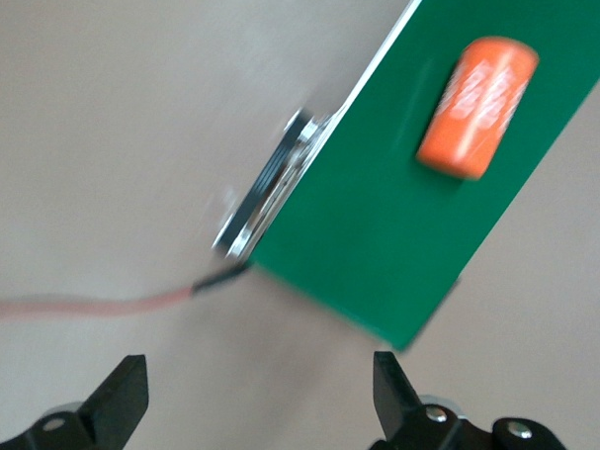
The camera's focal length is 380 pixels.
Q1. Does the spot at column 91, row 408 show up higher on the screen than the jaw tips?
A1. no

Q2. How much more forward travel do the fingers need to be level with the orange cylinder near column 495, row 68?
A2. 10.5 cm

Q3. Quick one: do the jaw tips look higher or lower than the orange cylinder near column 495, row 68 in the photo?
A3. lower

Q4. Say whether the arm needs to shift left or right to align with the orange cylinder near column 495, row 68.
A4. right

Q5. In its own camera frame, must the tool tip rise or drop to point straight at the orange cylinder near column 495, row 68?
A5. up

